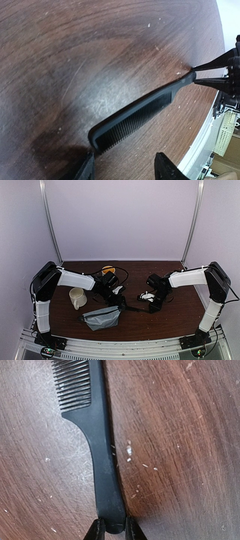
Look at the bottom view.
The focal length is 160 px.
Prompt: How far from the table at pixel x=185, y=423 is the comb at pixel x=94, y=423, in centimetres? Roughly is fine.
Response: 5

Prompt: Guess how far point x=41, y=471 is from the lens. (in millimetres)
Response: 93

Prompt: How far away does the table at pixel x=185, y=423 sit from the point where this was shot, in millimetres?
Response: 73

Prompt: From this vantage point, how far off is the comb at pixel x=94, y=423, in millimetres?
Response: 77

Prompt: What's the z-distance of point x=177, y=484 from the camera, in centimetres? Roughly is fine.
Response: 8

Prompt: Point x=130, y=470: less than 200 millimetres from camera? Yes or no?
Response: Yes.

